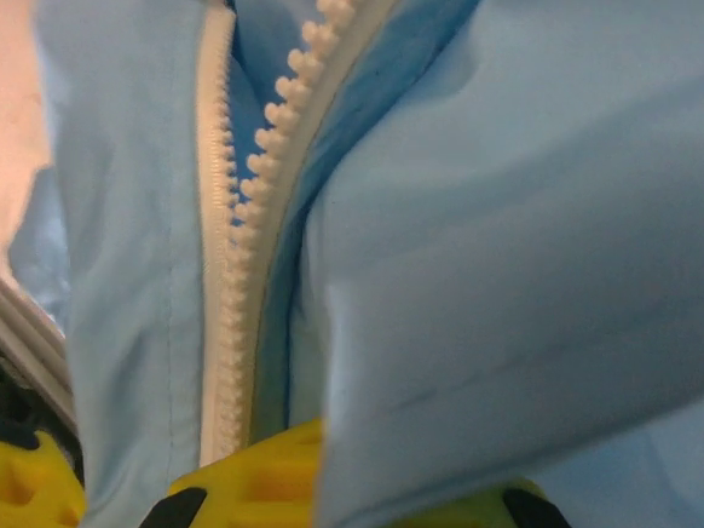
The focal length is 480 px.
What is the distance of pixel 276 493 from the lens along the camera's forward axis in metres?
0.071

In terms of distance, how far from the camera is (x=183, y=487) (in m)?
0.065

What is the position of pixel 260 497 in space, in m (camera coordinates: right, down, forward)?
(-0.013, 0.034, 0.069)

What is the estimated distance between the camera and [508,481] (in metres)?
0.063

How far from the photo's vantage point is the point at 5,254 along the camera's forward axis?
359mm

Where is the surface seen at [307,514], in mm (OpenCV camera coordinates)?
(-6, 32, 59)

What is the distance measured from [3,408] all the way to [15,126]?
0.681ft

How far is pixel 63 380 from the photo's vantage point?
0.328 meters

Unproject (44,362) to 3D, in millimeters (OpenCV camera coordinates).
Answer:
(-223, 71, 339)

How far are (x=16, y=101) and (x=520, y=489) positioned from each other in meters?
0.423

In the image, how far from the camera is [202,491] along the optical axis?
0.208ft

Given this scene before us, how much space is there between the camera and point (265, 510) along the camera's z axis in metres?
0.060

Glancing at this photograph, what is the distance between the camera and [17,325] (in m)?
0.356

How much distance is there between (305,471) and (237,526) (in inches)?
0.55

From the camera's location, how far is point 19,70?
34.5 centimetres

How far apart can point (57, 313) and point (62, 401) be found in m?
0.063
